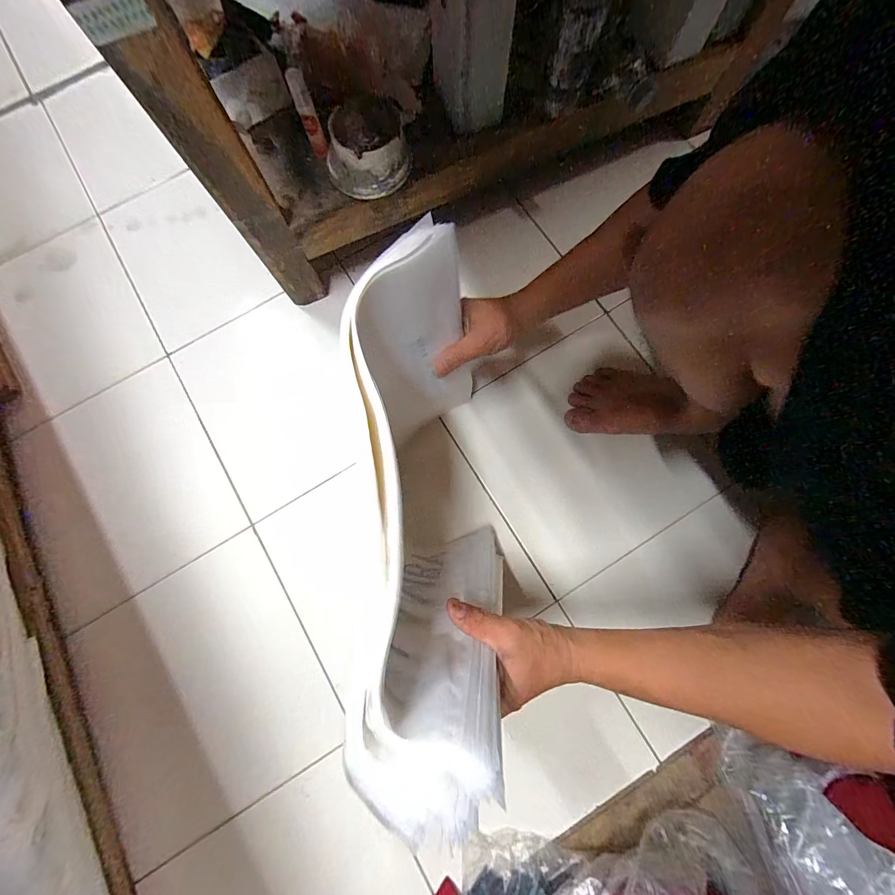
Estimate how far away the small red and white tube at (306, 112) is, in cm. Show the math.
Endpoints: (290, 66), (323, 158)
Real size ~ 11.4 cm
Size in the image = sqrt((323 - 290)**2 + (158 - 66)**2) = 98 px
Focal length ~ 380 px
Distance = focal length * real size / size in the image = 380 * 11.4 / 98 = 44.2 cm
